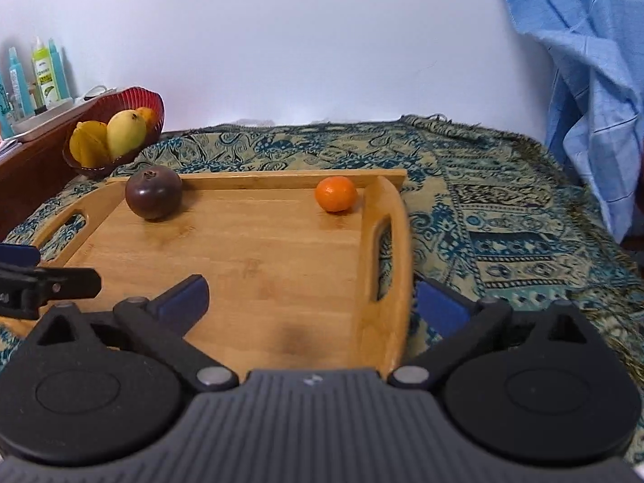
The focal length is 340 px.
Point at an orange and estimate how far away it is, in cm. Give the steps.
Pixel: (337, 193)
Endpoints: (315, 198), (356, 190)
Size in the image = sqrt((356 - 315)^2 + (198 - 190)^2) = 42 px
Actual size ≈ 3.8 cm
Distance = focal length * actual size / size in the image = 340 * 3.8 / 42 = 30.8 cm
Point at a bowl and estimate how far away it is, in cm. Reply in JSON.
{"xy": [136, 97], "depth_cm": 60.1}
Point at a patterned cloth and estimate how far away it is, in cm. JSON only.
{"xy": [500, 224], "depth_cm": 29.1}
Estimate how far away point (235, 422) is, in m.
0.044
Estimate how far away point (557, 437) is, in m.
0.033
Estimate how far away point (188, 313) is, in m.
0.107
